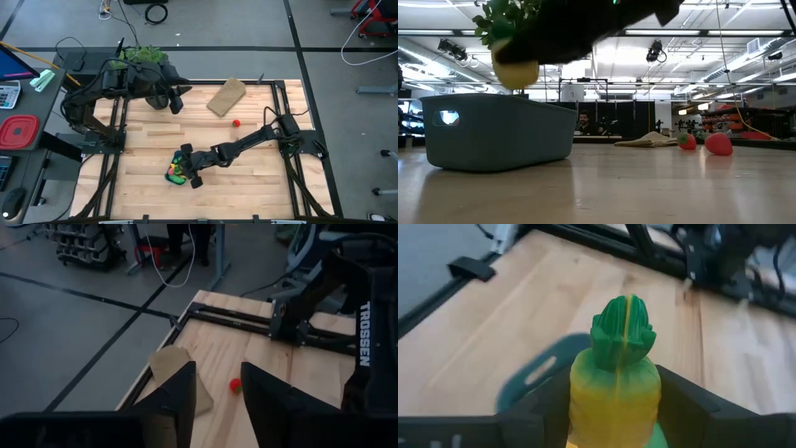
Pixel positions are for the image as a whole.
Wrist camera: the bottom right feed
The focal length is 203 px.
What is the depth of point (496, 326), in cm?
23.9
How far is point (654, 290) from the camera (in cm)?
34.4
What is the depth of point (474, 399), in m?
0.19
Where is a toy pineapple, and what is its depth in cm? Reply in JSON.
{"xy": [615, 379], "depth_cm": 7.8}
